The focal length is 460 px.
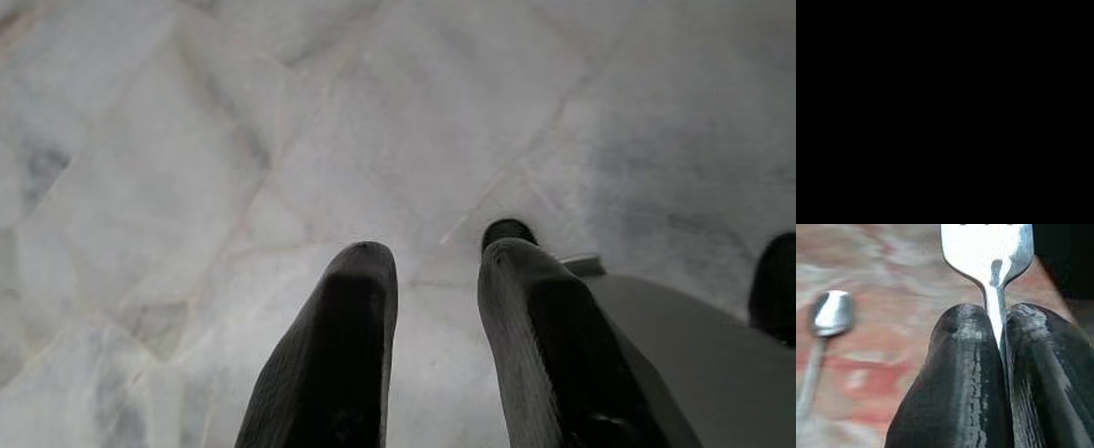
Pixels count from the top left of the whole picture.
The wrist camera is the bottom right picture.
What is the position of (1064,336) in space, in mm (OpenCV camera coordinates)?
(20, 0, 77)

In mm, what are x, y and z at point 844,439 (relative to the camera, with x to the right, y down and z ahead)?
(-59, 61, 269)

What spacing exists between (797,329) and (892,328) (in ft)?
0.255

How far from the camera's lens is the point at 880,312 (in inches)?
16.12

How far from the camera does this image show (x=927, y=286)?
18.24 inches

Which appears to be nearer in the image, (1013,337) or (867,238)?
(1013,337)

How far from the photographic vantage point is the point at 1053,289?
1.564 ft

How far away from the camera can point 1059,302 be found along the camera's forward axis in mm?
457

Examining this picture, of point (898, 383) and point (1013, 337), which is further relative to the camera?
point (898, 383)

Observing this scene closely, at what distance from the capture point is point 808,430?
0.274m

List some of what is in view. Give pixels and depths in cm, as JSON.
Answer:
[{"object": "fork", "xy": [989, 249], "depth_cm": 11.5}]

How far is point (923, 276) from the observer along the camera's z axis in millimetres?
486

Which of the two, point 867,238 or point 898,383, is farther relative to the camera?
point 867,238

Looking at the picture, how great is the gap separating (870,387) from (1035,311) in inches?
9.36

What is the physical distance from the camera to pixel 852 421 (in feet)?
0.929

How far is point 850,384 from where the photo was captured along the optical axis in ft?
1.033

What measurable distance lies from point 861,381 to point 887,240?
0.298 meters

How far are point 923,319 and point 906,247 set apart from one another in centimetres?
18.4
